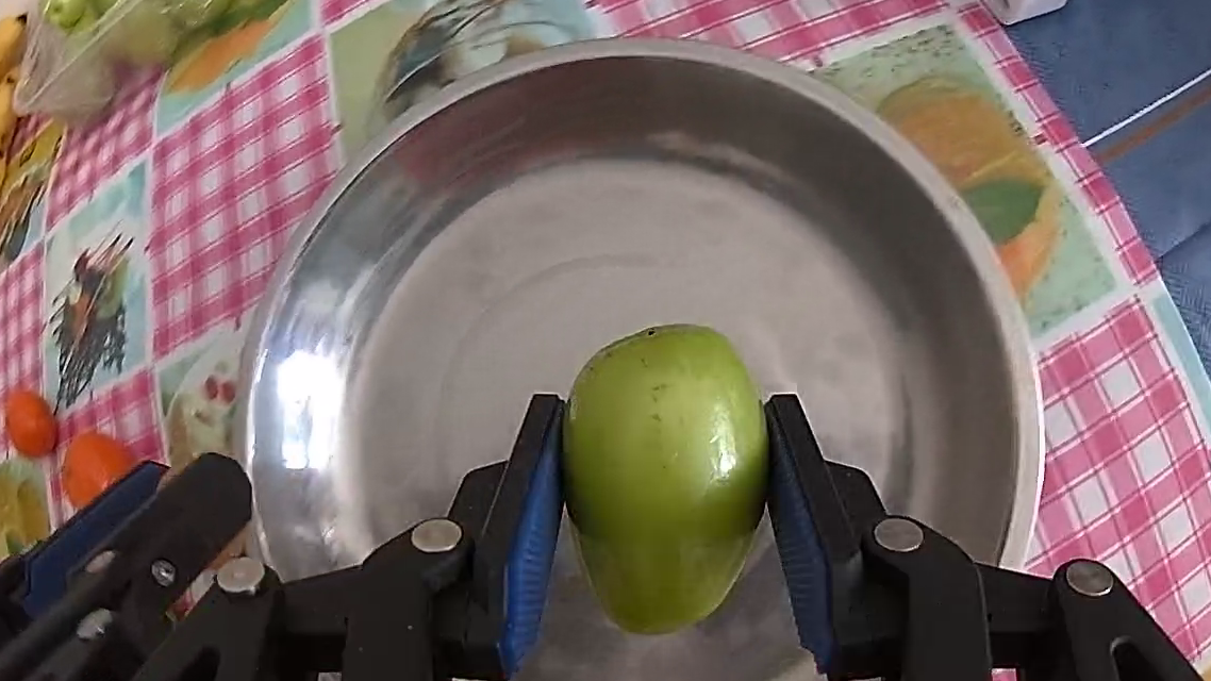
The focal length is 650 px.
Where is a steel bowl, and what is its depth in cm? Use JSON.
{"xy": [581, 194], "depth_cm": 21.5}
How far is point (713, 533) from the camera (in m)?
0.098
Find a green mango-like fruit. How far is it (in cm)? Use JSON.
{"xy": [663, 453], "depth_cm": 9.6}
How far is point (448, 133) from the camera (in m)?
0.205
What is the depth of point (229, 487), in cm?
11.6
